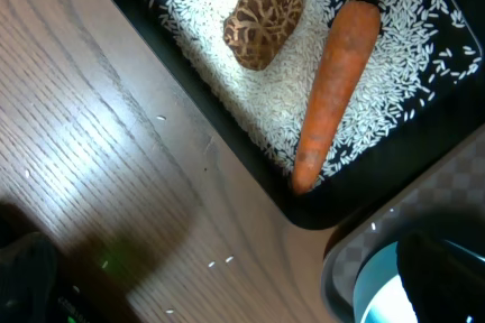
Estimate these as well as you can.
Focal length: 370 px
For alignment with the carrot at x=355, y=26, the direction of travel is right.
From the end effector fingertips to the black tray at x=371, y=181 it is 0.183 metres.
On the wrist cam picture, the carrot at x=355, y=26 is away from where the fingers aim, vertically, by 0.028 metres up.
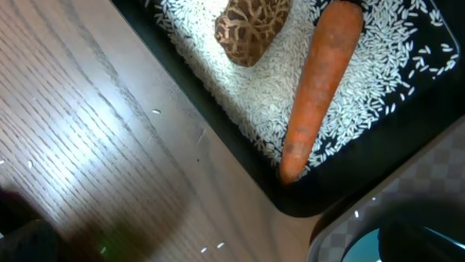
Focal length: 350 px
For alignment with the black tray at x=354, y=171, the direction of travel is right.
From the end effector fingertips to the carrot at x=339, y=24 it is 0.174 metres.
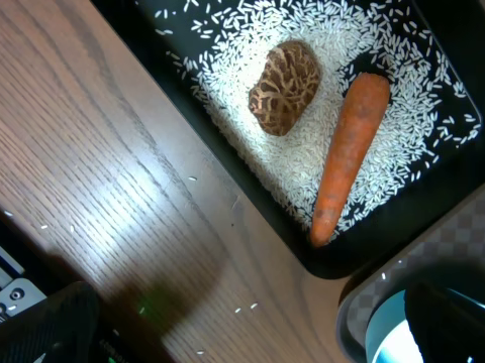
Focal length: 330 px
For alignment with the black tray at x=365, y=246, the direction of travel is right.
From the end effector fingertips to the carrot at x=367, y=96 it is 0.169 metres.
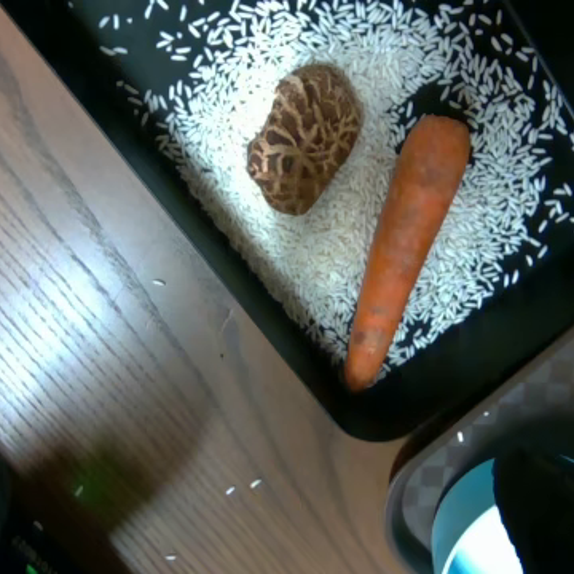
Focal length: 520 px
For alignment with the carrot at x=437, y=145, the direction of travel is right.
